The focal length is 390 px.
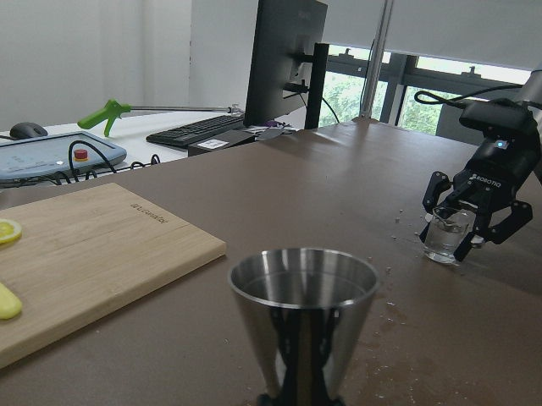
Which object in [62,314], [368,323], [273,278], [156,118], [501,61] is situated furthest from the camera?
[501,61]

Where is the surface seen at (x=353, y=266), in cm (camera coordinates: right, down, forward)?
(2.9, 2.2, 14.1)

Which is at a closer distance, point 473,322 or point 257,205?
point 473,322

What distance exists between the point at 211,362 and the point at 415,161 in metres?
0.794

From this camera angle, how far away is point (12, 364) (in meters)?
0.303

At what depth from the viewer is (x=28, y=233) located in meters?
0.442

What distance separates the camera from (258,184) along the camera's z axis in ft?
2.327

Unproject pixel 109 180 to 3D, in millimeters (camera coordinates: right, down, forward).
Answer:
(-266, -41, 647)

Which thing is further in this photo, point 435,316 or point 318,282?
point 435,316

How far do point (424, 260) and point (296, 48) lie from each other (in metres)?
0.788

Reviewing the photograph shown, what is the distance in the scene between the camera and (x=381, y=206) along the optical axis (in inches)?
26.71

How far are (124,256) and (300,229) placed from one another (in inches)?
9.68

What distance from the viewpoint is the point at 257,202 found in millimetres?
635

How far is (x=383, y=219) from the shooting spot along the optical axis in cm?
63.1

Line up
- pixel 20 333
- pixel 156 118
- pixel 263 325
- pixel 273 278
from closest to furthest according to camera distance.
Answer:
pixel 263 325
pixel 273 278
pixel 20 333
pixel 156 118

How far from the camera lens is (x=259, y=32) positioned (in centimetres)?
88.2

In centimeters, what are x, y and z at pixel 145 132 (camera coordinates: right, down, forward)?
(-41.5, -24.0, 129.4)

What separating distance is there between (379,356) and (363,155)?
0.674m

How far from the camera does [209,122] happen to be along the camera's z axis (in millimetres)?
1429

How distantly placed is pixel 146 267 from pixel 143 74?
2.416 m

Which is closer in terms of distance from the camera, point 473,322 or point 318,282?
point 318,282

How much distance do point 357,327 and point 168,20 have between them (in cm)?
255.1

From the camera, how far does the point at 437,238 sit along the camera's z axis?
1.692ft
